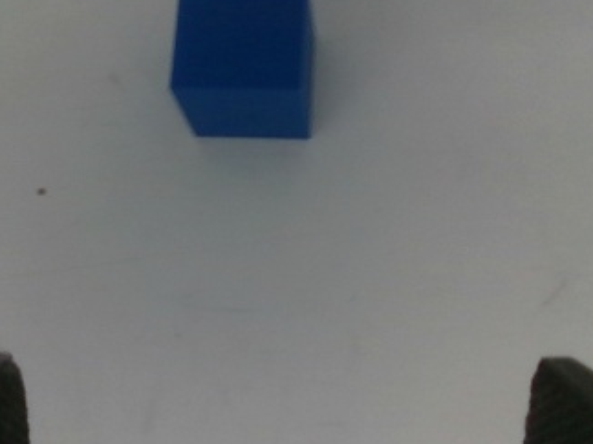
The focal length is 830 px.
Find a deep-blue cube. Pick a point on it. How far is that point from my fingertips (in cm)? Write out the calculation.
Where the fingertips would meet: at (278, 410), depth ≈ 11.9 cm
Deep-blue cube: at (246, 55), depth ≈ 31.6 cm
Forward = object depth - fingertip depth = 31.6 - 11.9 = 19.7 cm
Right of the fingertips ≈ -0.2 cm
Down from the fingertips ≈ -8.3 cm
Straight-line distance = sqrt(forward^2 + right^2 + down^2) = sqrt(19.7^2 + (-0.2)^2 + (-8.3)^2) = 21.4 cm
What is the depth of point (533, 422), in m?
0.115
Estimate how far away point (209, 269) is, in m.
0.348
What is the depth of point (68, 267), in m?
0.358
